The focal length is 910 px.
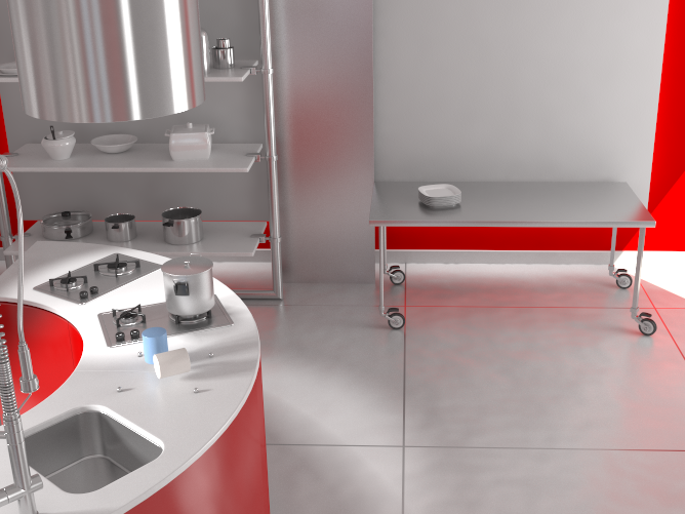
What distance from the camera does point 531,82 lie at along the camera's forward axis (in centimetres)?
538

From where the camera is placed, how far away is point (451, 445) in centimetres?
414

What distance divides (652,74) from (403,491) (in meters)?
2.98

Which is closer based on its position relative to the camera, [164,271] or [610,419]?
[164,271]

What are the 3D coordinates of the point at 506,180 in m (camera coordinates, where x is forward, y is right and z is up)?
(5.61, 1.02, 0.48)

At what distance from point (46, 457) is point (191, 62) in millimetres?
1386

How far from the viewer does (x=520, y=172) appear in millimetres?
5588

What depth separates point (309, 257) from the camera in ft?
19.1

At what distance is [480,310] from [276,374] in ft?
4.54

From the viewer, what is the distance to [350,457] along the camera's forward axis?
4.08m

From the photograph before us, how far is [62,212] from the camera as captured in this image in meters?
5.61

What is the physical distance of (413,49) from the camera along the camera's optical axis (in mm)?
5353

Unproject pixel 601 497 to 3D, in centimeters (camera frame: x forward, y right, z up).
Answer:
(377, 108, -100)

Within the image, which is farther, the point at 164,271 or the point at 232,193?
the point at 232,193

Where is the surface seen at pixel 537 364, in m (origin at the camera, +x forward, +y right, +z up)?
(4.82, 1.04, -0.57)

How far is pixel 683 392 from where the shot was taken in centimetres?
452

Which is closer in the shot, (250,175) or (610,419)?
(610,419)

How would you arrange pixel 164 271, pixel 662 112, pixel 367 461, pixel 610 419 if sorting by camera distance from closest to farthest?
pixel 164 271
pixel 367 461
pixel 610 419
pixel 662 112

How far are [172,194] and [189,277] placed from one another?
103 inches

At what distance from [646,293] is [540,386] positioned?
141cm

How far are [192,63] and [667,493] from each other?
2578 millimetres

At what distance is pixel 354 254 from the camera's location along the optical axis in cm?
579

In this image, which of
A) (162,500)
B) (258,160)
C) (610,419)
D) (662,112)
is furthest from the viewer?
(662,112)
